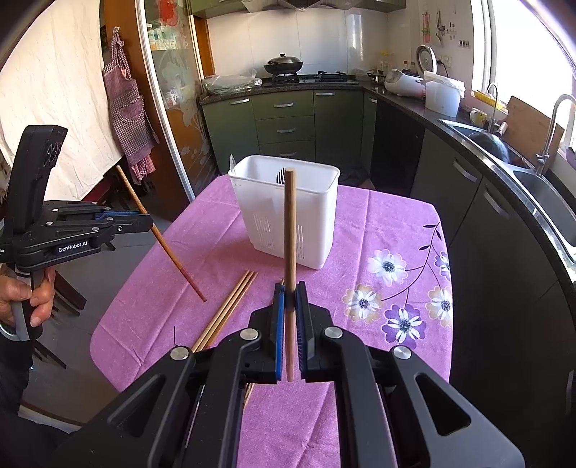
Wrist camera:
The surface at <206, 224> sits 46 centimeters from the camera.
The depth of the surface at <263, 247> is 38 centimeters.
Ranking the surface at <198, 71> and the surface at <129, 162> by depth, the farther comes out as the surface at <198, 71>.
